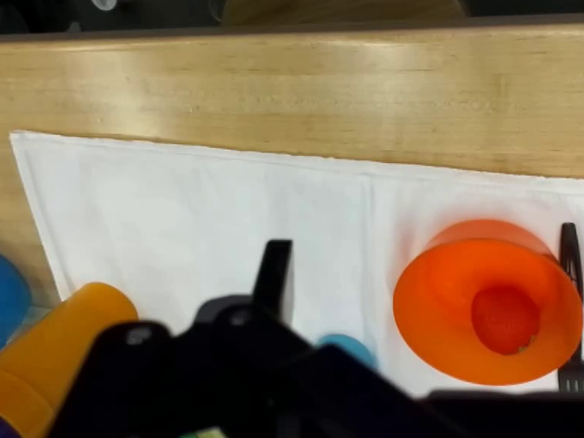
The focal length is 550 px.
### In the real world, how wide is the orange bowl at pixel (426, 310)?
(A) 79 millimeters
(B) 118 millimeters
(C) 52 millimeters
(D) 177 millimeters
B

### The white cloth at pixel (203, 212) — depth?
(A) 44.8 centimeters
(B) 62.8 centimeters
A

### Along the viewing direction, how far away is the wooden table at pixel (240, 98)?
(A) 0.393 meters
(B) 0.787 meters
A

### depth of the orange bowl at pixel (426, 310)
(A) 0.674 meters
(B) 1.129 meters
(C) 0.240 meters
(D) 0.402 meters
D

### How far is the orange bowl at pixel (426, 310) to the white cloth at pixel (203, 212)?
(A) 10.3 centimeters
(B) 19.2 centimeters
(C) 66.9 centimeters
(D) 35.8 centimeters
B

